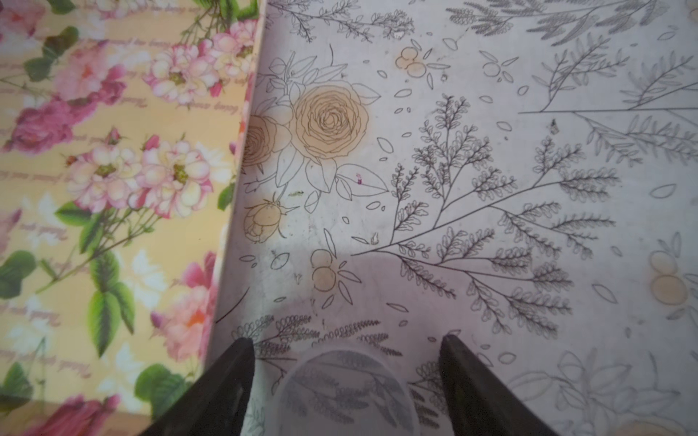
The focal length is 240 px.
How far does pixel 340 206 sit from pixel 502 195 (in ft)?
0.243

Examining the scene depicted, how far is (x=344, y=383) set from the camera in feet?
0.326

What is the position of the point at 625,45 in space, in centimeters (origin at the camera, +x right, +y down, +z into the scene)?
(14.0, -7.8, 12.1)

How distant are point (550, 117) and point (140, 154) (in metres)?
0.202

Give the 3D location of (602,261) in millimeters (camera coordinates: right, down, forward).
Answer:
(108, 19, 102)

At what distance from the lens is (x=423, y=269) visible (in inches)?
4.19

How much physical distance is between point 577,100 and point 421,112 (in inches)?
2.93

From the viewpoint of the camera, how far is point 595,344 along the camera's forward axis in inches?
3.79

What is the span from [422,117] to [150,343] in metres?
0.156

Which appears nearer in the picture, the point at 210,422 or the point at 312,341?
the point at 210,422

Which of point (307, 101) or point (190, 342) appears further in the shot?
point (307, 101)

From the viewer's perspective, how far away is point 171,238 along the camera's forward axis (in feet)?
0.370

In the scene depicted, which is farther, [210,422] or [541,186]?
[541,186]

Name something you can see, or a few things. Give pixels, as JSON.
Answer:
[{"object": "clear round lid", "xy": [346, 392]}]

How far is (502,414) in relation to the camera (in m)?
0.060

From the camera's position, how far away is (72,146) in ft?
0.411

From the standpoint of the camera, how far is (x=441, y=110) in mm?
121

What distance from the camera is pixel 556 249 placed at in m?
0.104
